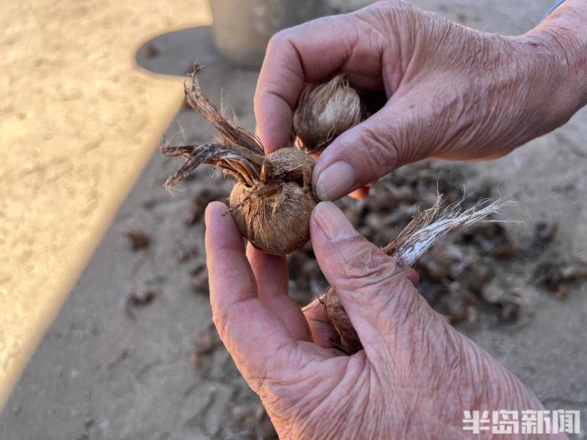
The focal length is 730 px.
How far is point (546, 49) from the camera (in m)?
0.294
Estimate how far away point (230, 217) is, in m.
0.267
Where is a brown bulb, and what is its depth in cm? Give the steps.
Pixel: (278, 204)
Endpoints: (259, 248), (299, 150)
Span in pixels = sqrt((299 - 259)**2 + (248 - 150)**2) = 106 px
Actual span ~ 3.7 cm
Distance from the camera = focal length * actual span / span in pixels = 730 * 3.7 / 106 = 25.5 cm
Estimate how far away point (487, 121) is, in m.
0.282
